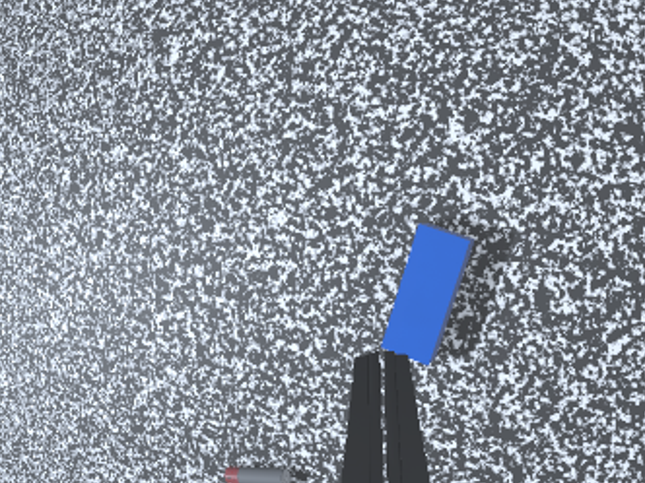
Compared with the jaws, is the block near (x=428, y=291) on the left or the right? Hmm, right.
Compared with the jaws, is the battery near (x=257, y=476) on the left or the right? Hmm, left.
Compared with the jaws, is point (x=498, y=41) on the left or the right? Hmm, right.
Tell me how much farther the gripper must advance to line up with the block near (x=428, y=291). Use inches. 7.1 inches more.
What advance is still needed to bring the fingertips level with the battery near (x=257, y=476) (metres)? Close to 0.161 metres.
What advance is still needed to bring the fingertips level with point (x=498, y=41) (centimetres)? About 25.3 centimetres, forward only.
